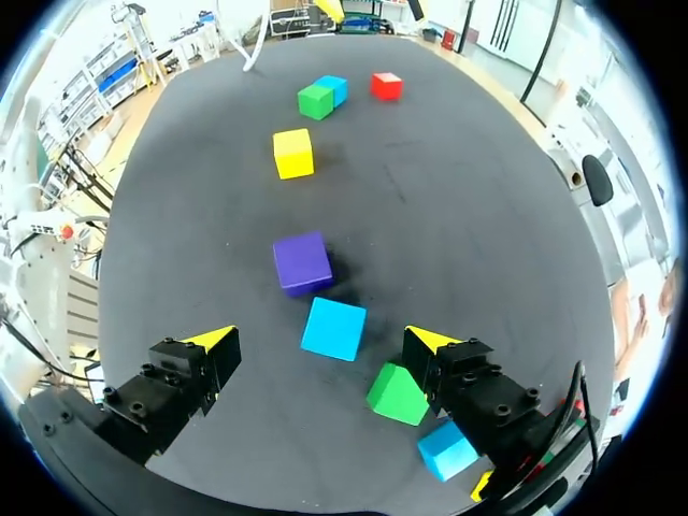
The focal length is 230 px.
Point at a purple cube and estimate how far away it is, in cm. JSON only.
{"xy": [301, 262], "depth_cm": 13.1}
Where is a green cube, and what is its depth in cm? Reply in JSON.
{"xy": [396, 393], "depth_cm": 10.1}
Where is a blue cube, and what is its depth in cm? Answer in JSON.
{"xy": [334, 328], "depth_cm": 11.6}
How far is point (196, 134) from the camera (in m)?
0.229
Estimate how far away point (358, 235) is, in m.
0.171
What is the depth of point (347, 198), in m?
0.184
